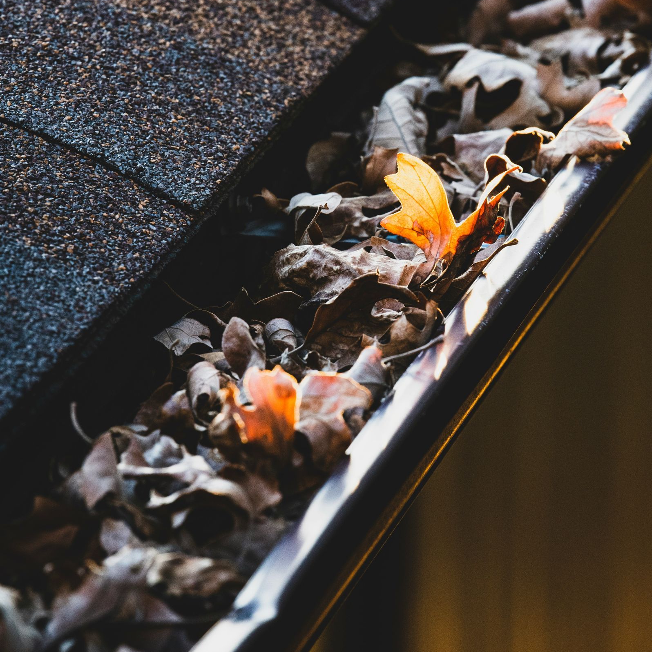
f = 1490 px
<question>I'd like the distance from the camera to the brown leaf near (336,269). Roughly is fine.</question>
<answer>About 61cm.</answer>
<question>I want the depth gap: how far behind pixel (62,564) is pixel (118,100)? Roughly is fine.</question>
<answer>About 11cm.</answer>
<question>Give the depth of the orange leaf near (436,211) relative to the camera. Roughly is fine.</question>
<answer>About 61cm.</answer>
<question>what is distance of pixel (191,621) to the camera
Roughly is fine.</question>
<answer>About 50cm.</answer>
<question>Can you tell how far pixel (393,48) is from the camera? Roughly is fine.</question>
<answer>About 73cm.</answer>
<question>distance pixel (62,564) and the brown leaf near (336,269)
Roughly is fine.</question>
<answer>About 17cm.</answer>
